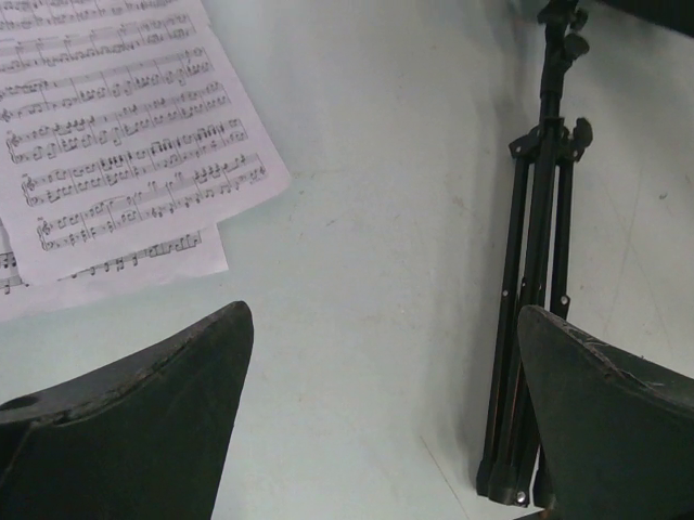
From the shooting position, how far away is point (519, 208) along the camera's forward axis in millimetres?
416

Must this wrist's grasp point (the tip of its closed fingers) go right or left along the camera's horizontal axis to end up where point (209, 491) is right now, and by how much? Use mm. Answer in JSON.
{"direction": "left", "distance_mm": 46}

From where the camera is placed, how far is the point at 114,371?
97 mm

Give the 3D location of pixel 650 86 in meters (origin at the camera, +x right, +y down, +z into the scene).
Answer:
(0.365, -0.210, 0.528)

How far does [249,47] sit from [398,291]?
27.9cm

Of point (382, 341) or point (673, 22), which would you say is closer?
point (382, 341)

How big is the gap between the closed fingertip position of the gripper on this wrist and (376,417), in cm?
22.8

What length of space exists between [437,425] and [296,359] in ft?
0.397

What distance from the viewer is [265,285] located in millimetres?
378

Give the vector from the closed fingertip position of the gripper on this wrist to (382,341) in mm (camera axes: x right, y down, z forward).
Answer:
(17, 48, 225)

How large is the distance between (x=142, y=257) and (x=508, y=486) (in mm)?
316

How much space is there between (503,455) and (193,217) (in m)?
0.300

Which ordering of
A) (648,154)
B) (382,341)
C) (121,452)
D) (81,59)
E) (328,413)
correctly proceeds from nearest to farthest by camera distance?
(121,452), (328,413), (382,341), (81,59), (648,154)

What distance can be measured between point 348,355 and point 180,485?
10.55 inches

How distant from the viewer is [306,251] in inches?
15.47

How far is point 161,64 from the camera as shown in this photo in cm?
43.6

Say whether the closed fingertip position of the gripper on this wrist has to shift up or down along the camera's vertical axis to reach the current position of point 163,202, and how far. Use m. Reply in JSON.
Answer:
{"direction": "up", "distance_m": 0.065}

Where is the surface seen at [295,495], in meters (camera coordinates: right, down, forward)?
(-0.035, 0.165, 0.328)

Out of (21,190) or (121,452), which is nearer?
(121,452)

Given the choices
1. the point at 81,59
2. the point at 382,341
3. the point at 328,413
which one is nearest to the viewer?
the point at 328,413

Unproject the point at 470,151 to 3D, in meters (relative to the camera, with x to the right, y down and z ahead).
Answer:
(0.123, -0.108, 0.454)

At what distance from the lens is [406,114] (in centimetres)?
45.8

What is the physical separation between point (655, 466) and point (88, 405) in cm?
9.1

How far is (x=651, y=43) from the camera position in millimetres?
556

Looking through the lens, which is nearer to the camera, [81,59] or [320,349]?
[320,349]

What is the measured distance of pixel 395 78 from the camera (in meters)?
0.472

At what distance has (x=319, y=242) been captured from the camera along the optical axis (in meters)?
0.397
